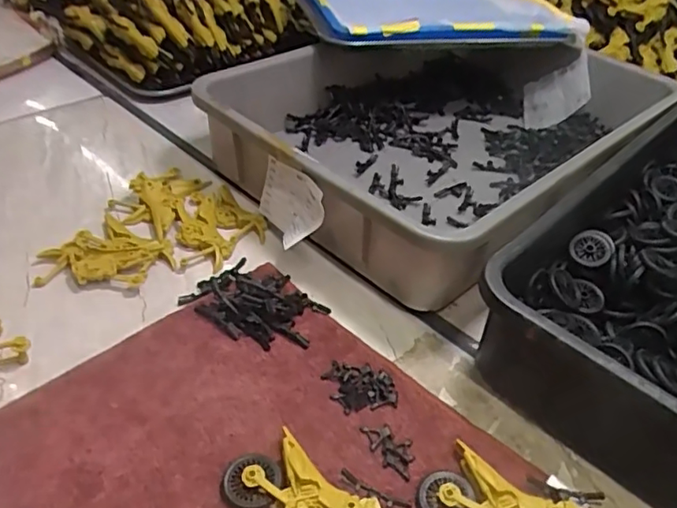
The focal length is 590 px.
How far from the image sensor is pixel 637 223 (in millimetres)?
566

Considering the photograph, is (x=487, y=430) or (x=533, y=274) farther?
(x=533, y=274)

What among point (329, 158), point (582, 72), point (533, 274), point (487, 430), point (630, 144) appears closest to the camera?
point (487, 430)

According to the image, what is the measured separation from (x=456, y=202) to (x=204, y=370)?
344mm

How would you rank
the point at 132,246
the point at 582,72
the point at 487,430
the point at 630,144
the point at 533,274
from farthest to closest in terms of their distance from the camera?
the point at 582,72 → the point at 630,144 → the point at 132,246 → the point at 533,274 → the point at 487,430

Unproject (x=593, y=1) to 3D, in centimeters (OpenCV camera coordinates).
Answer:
(37.6, -37.2, 86.4)

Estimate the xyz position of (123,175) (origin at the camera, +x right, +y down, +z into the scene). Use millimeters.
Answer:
(-238, -87, 656)

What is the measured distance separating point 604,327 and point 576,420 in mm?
124

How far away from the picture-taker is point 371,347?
48.8cm

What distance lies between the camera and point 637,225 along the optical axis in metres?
0.56

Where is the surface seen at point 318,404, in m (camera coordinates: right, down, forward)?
(-0.014, 0.111, 0.437)

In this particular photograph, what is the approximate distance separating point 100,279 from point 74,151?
252mm

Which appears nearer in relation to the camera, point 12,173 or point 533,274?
point 533,274

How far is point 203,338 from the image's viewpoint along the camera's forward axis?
47.4 centimetres

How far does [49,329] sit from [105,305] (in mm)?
45

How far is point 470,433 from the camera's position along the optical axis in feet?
1.40

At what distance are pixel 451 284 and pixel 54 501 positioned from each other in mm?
334

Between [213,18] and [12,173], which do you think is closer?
[12,173]

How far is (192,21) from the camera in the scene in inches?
29.16

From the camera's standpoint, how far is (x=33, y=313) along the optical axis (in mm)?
488

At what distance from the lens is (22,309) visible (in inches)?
19.19

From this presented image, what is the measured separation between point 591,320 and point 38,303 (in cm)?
47.4

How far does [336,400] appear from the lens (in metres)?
0.44
